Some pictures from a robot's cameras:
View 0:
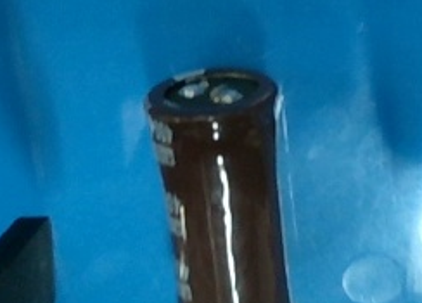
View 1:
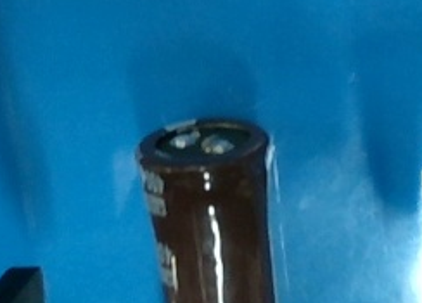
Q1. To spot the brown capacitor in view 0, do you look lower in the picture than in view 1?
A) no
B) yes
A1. A) no

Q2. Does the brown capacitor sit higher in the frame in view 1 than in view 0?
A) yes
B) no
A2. B) no

